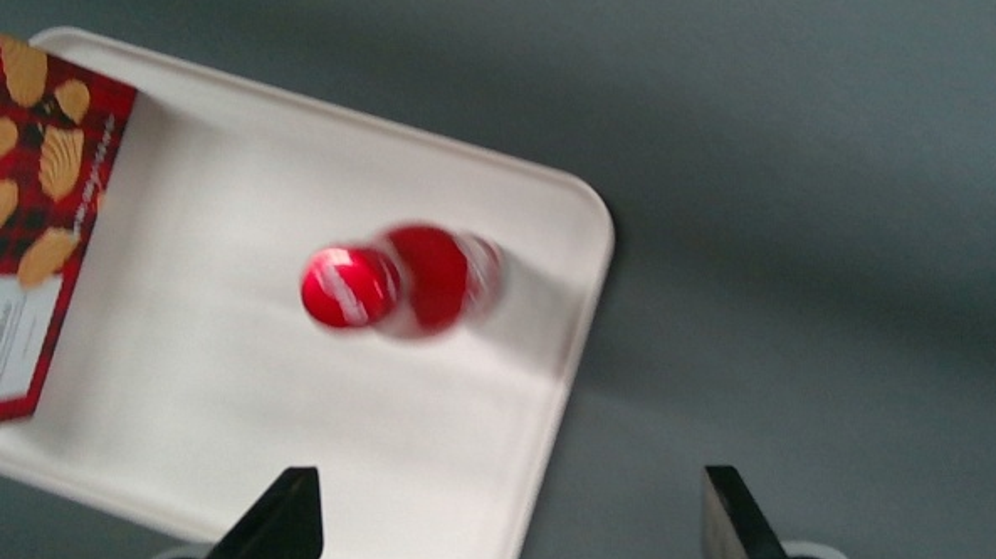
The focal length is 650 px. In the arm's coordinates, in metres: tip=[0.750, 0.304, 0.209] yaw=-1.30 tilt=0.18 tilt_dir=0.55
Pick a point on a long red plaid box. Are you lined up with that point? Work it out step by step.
Long red plaid box: pixel (42, 212)
Spot straight below the gripper: (550, 364)
Gap right in the picture ≈ -0.273 m
Gap up in the picture ≈ 0.091 m
Picture right, in the arm's axes = (cos(yaw), sin(yaw)) = (cos(-1.30), sin(-1.30)) = (0.267, -0.964)
Picture up, in the arm's axes = (-sin(yaw), cos(yaw)) = (0.964, 0.267)
Move = gap right * picture right + gap up * picture up = -0.273 * (0.267, -0.964) + 0.091 * (0.964, 0.267) = (0.015, 0.287) m
Target = tip + move = (0.750, 0.304) + (0.015, 0.287) = (0.765, 0.591) m
Distance to move = sqrt(0.015^2 + 0.287^2) = 0.287 m
Lined up (within 0.02 m)? 0.287 >= 0.02, so no
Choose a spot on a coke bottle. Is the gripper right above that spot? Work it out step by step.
Coke bottle: pixel (402, 281)
Spot straight below the gripper: (550, 364)
Gap right in the picture ≈ -0.044 m
Gap up in the picture ≈ 0.048 m
Picture right, in the arm's axes = (cos(yaw), sin(yaw)) = (cos(-1.30), sin(-1.30)) = (0.267, -0.964)
Picture up, in the arm's axes = (-sin(yaw), cos(yaw)) = (0.964, 0.267)
Move = gap right * picture right + gap up * picture up = -0.044 * (0.267, -0.964) + 0.048 * (0.964, 0.267) = (0.035, 0.055) m
Target = tip + move = (0.750, 0.304) + (0.035, 0.055) = (0.785, 0.359) m
Distance to move = sqrt(0.035^2 + 0.055^2) = 0.065 m
Lined up (within 0.02 m)? 0.065 >= 0.02, so no
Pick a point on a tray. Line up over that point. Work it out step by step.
Tray: pixel (252, 405)
Spot straight below the gripper: (550, 364)
Gap right in the picture ≈ -0.178 m
Gap up in the picture ≈ -0.022 m
Picture right, in the arm's axes = (cos(yaw), sin(yaw)) = (cos(-1.30), sin(-1.30)) = (0.267, -0.964)
Picture up, in the arm's axes = (-sin(yaw), cos(yaw)) = (0.964, 0.267)
Move = gap right * picture right + gap up * picture up = -0.178 * (0.267, -0.964) + (-0.022) * (0.964, 0.267) = (-0.069, 0.166) m
Target = tip + move = (0.750, 0.304) + (-0.069, 0.166) = (0.681, 0.470) m
Distance to move = sqrt((-0.069)^2 + 0.166^2) = 0.180 m
Lined up before moving (within 0.02 m)? 0.180 >= 0.02, so no
